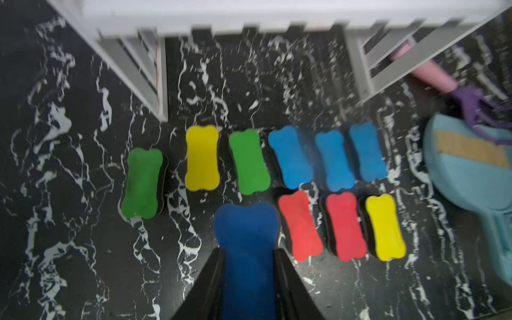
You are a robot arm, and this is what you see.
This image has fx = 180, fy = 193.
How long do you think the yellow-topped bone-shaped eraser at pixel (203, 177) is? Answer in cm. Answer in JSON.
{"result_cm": 6.9}
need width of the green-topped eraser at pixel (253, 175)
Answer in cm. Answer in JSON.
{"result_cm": 3.4}
